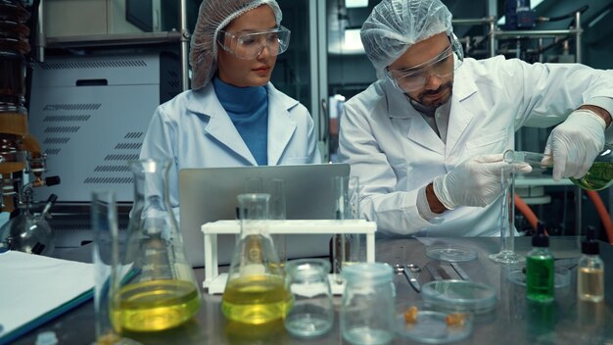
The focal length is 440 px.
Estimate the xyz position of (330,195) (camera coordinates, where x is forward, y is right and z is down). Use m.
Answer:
(0.88, 0.05, 0.05)

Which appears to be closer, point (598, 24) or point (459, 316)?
point (459, 316)

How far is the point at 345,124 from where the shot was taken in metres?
1.58

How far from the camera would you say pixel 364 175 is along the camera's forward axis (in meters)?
1.46

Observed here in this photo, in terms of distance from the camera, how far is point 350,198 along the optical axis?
0.81 metres

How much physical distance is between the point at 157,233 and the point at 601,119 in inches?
48.7

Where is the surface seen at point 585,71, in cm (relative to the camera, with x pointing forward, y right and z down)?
(147, 94, -34)

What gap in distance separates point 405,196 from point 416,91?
13.4 inches

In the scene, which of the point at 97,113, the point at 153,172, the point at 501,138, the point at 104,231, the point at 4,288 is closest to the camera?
the point at 104,231

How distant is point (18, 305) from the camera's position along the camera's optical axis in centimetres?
68

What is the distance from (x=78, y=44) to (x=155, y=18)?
1.96 feet

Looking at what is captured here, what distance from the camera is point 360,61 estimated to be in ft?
12.0

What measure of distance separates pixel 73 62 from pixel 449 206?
5.18 feet

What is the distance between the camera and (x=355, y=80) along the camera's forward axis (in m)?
3.57

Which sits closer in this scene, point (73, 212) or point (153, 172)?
point (153, 172)

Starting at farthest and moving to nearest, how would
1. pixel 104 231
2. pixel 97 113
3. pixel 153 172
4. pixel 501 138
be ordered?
1. pixel 97 113
2. pixel 501 138
3. pixel 153 172
4. pixel 104 231

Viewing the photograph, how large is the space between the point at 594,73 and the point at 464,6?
7.62ft

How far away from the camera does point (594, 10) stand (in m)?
3.05

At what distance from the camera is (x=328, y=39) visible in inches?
125

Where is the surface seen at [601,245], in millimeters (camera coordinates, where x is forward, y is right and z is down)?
(1085, 734, 181)

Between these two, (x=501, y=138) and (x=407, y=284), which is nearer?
(x=407, y=284)

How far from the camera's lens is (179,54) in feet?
6.15

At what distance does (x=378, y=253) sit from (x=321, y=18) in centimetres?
244
